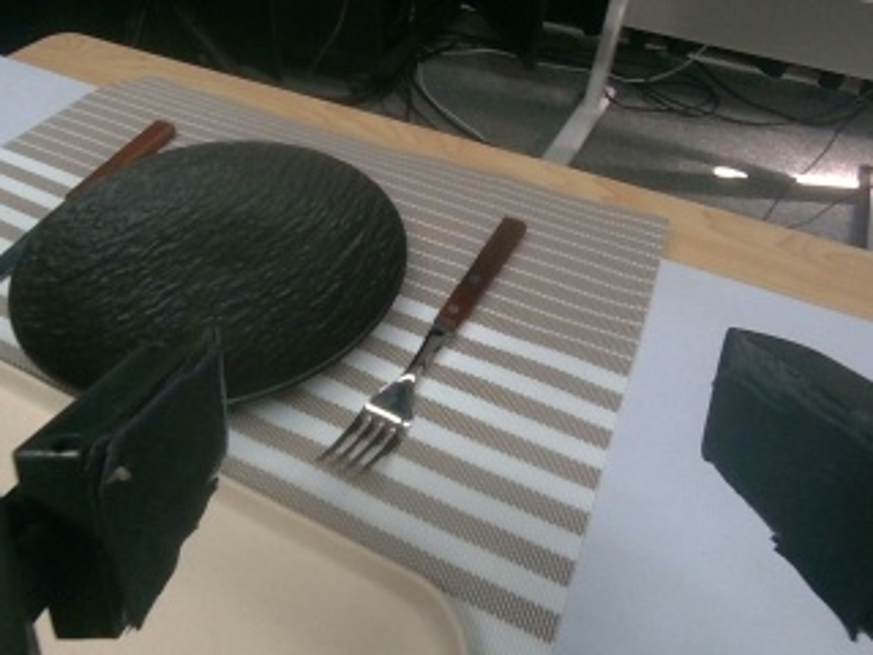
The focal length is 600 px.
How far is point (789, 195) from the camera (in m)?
1.453
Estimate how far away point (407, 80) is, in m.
1.787
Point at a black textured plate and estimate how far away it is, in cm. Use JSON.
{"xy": [238, 238], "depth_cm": 34.9}
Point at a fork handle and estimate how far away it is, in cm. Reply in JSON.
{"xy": [506, 238], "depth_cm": 35.4}
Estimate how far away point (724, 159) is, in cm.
155.0
